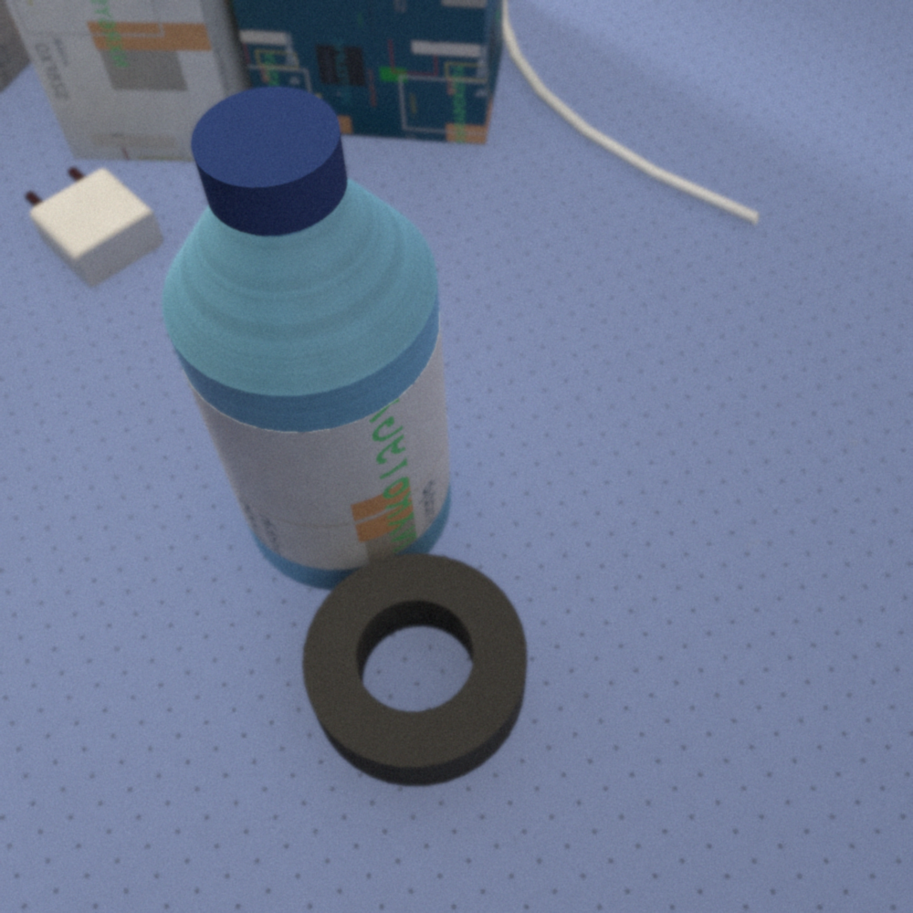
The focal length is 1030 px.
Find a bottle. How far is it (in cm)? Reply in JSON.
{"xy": [310, 342], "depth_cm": 22.2}
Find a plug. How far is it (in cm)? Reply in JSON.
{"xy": [96, 225], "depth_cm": 37.1}
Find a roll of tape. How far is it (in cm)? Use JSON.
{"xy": [393, 609], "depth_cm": 29.0}
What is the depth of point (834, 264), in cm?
37.6
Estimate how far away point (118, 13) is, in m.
0.359
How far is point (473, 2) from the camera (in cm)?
36.1
